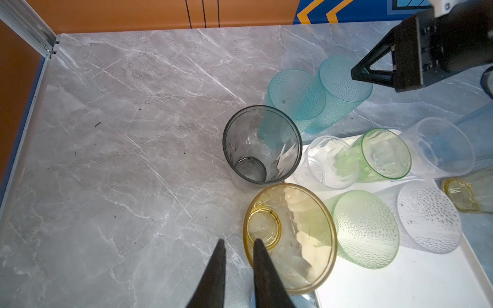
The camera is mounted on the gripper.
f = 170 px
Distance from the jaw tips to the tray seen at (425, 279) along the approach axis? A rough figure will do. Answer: The tray seen at (425, 279): 4 inches.
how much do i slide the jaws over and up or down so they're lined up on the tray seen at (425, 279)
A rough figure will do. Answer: Roughly 11 inches to the right and 8 inches down.
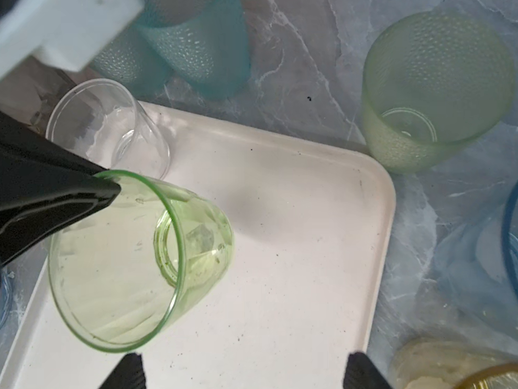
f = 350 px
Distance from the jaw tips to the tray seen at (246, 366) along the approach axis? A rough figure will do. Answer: The tray seen at (246, 366): 4 inches.
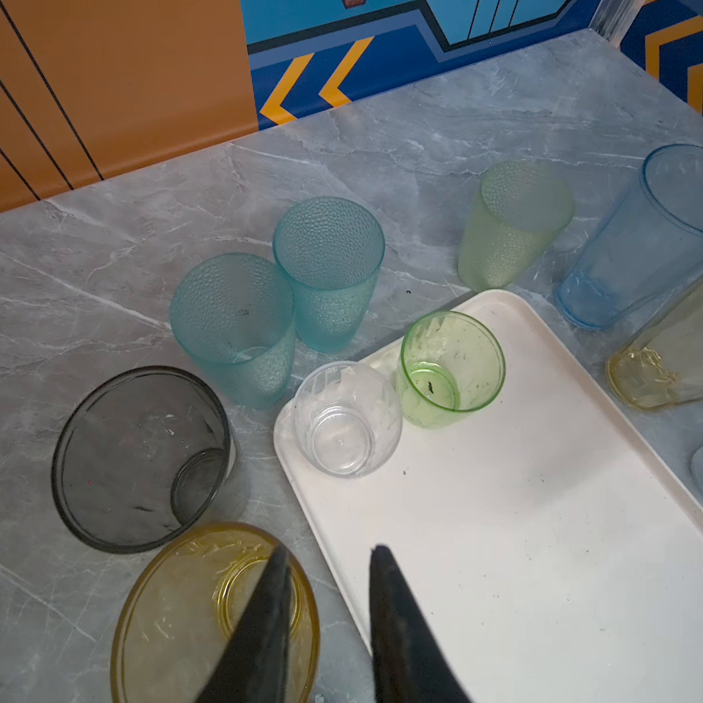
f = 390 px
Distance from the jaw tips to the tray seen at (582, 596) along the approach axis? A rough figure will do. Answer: The tray seen at (582, 596): 5 inches.
